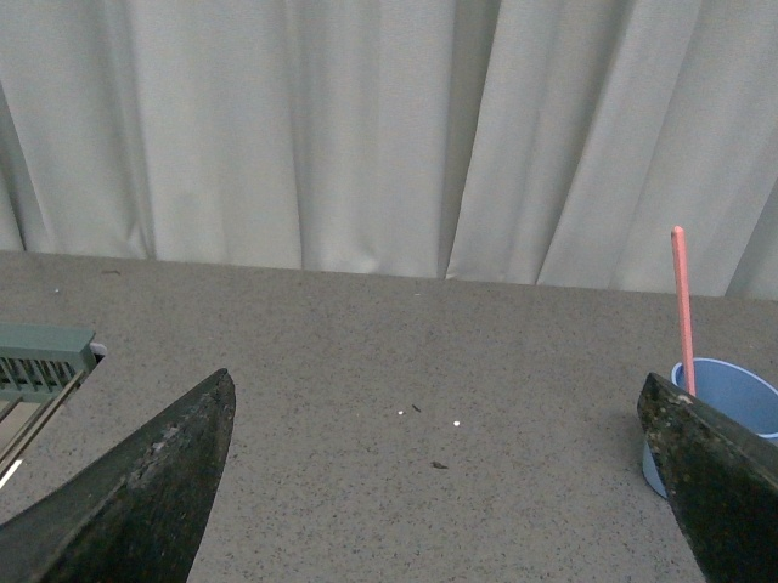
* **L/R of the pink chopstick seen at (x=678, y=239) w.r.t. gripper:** right
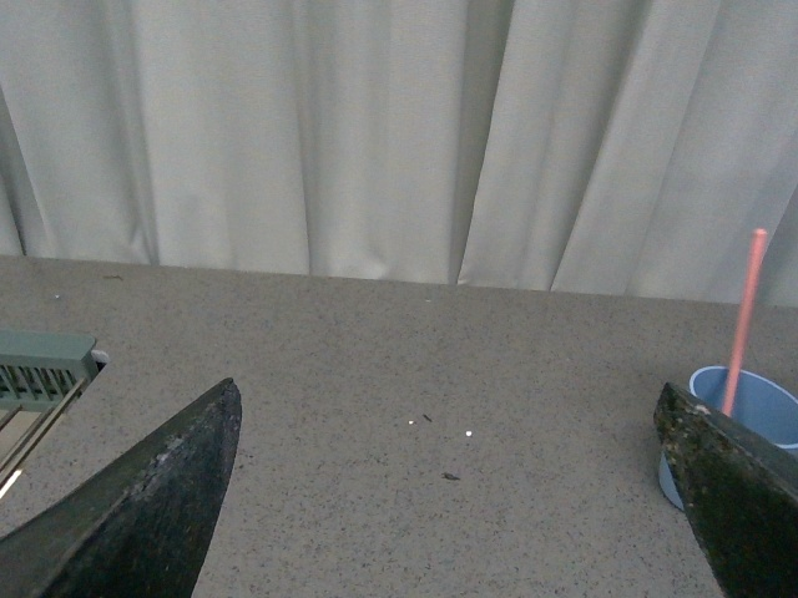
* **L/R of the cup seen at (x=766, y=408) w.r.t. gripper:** right
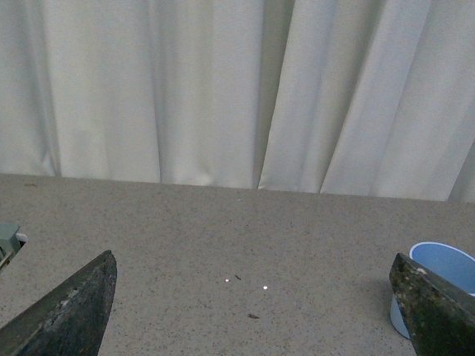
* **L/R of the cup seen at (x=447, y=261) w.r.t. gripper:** right
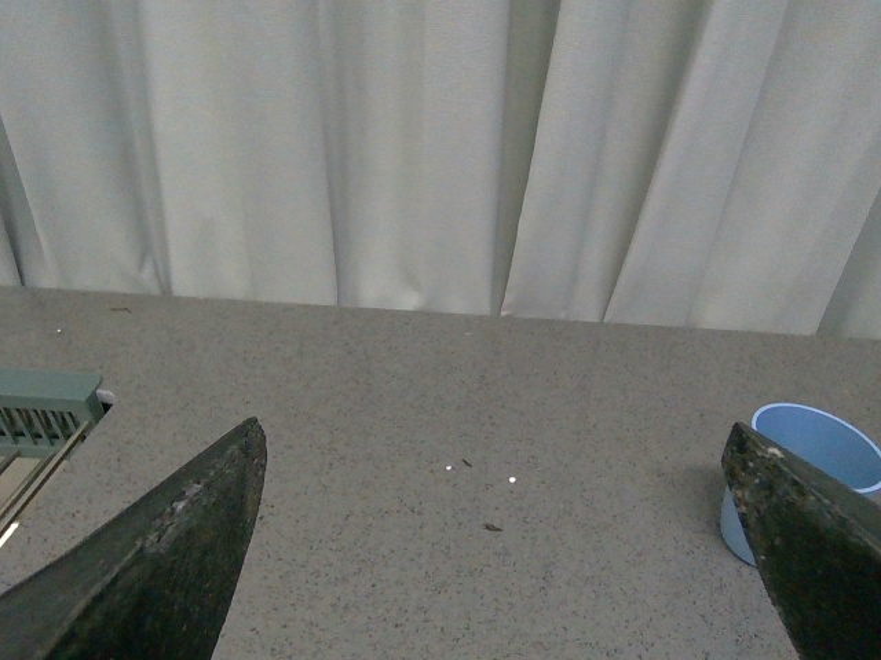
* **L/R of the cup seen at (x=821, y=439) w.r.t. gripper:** right
